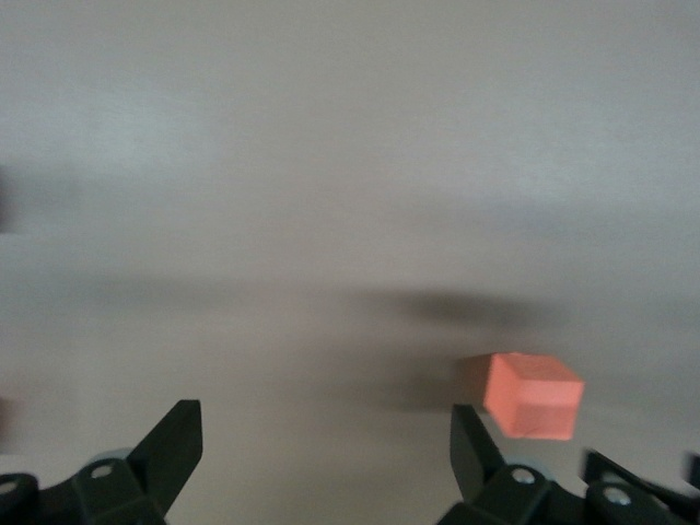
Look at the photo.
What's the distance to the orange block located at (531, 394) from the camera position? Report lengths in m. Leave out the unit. 0.379
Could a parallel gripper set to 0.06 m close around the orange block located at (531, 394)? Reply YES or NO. NO.
